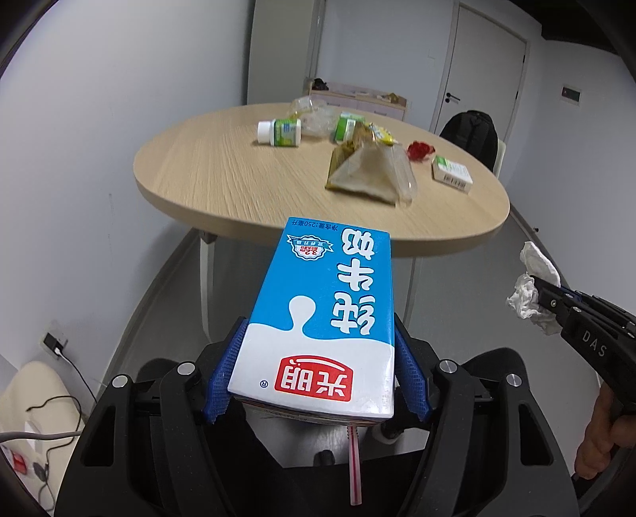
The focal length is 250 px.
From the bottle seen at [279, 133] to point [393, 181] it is 20.3 cm.
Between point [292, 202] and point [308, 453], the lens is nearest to point [292, 202].
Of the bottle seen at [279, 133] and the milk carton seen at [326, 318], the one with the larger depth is the bottle.
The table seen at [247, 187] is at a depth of 24.3 cm.
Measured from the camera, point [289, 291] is 10.9 cm away.
